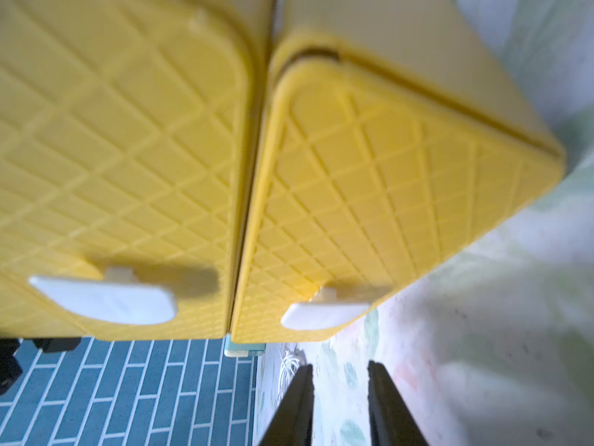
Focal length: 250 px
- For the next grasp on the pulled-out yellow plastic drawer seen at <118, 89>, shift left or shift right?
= left
